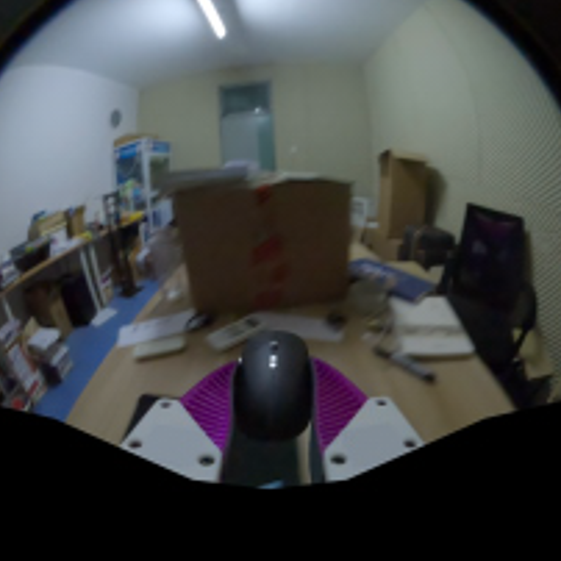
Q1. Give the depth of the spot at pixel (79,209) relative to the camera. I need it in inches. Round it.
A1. It's about 67 in away.

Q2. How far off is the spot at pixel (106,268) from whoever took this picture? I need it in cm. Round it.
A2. It's 228 cm away.

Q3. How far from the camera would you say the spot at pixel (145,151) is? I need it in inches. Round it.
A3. It's roughly 100 in from the lens.

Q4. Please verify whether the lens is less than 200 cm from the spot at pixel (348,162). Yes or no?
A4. No

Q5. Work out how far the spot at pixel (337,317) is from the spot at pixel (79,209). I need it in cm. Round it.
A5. That's roughly 253 cm.

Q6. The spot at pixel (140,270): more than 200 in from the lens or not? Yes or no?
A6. No

